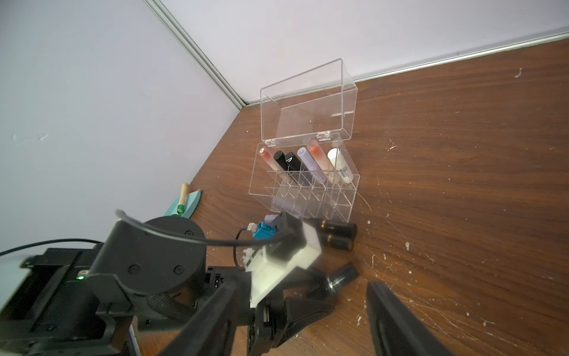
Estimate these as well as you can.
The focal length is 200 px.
Prompt: How deep is the lilac tube at (x=311, y=165) relative to the fingertips, in the gripper's pointing direction in cm?
Response: 26.0cm

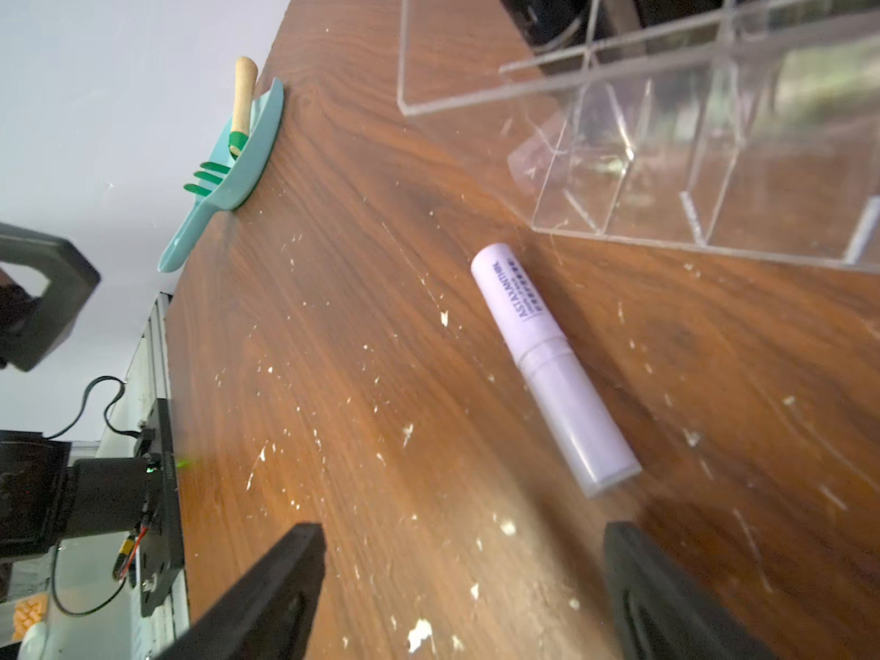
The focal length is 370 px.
Prompt: How deep is the lilac cylindrical lipstick tube at (x=588, y=436) relative to the fingertips, in the gripper's pointing direction in cm?
Response: 1.7cm

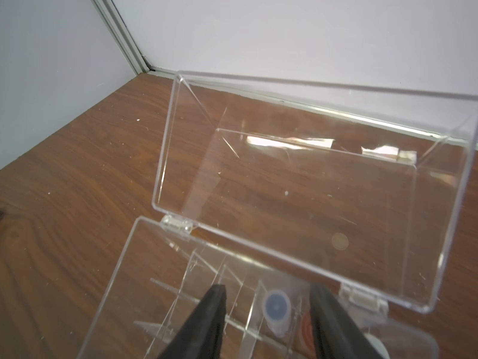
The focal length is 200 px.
Prompt: How deep is the organizer at (x=317, y=176) relative to the fingertips, in the gripper's pointing direction in cm?
Response: 18.3cm

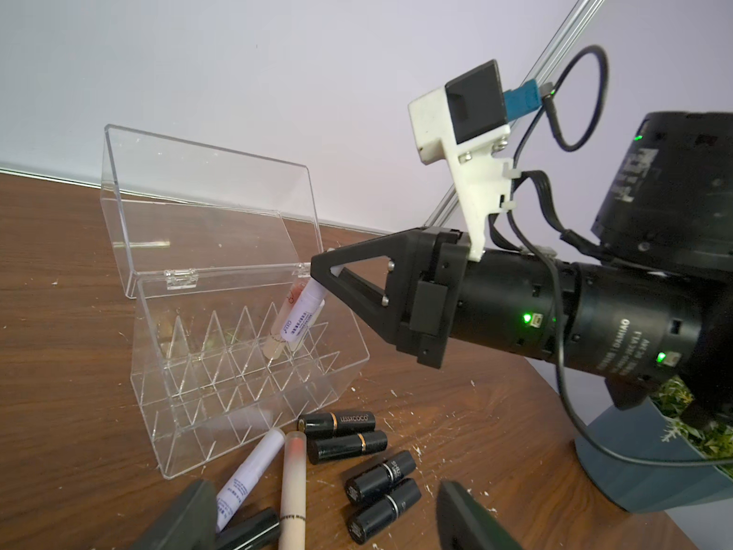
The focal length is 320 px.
Prompt: How deep is the white tube at (x=232, y=495) relative to the fingertips, in the gripper's pointing direction in cm?
Response: 7.9cm

